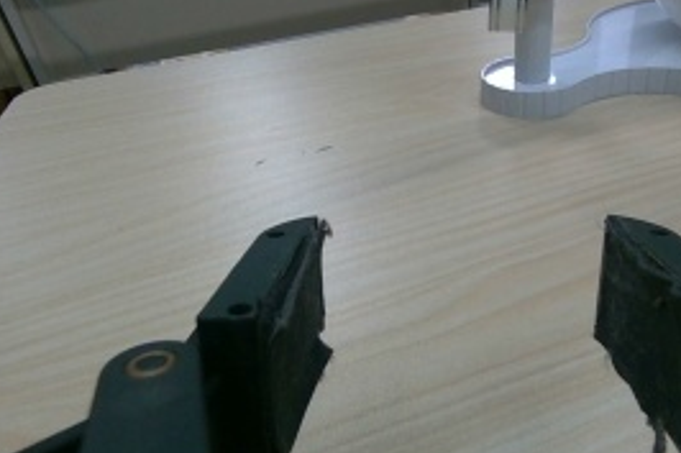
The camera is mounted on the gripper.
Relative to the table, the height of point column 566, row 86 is 0.015 meters.
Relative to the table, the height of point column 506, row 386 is 0.000 meters.
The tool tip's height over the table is 0.062 meters.
